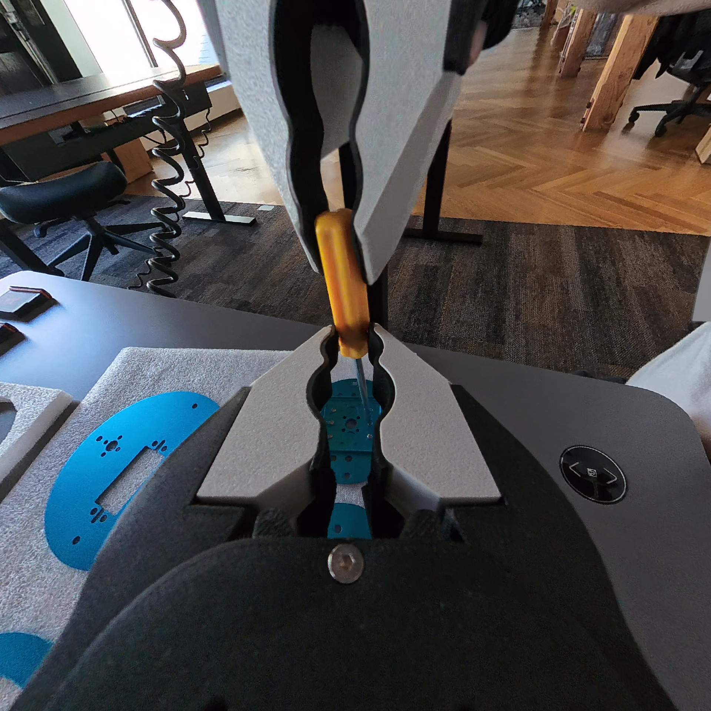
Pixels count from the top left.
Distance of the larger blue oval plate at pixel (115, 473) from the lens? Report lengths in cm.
20.6
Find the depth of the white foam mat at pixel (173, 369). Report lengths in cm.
26.6
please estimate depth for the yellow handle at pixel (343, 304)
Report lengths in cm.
12.2
